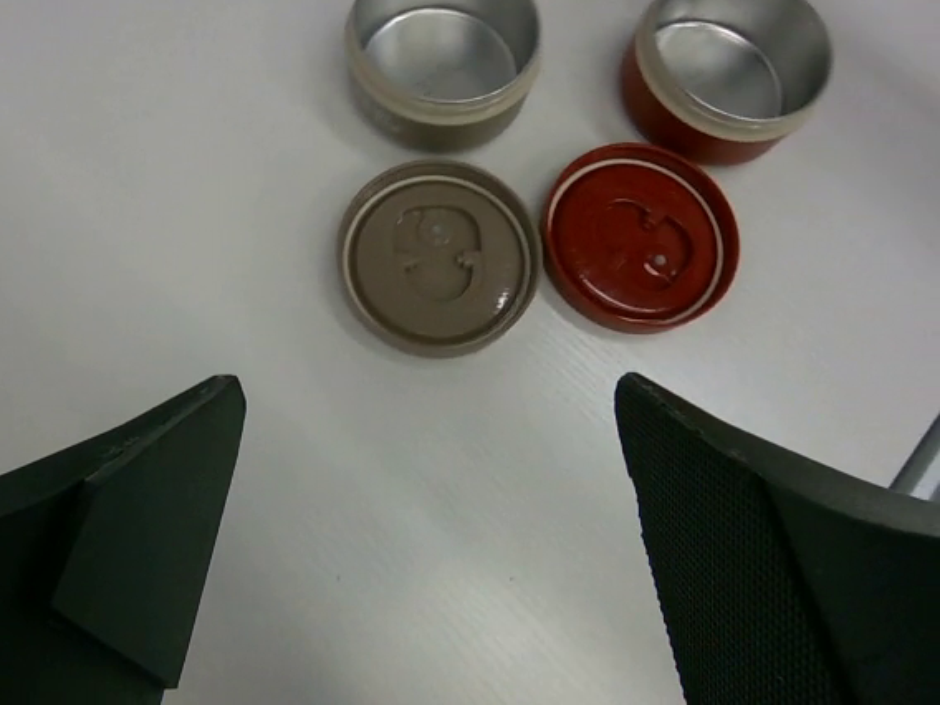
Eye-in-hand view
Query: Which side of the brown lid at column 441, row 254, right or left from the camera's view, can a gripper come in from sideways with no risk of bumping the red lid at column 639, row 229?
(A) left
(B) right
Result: (A) left
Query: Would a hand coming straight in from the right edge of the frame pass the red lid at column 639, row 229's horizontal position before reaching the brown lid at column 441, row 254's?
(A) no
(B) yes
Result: (B) yes
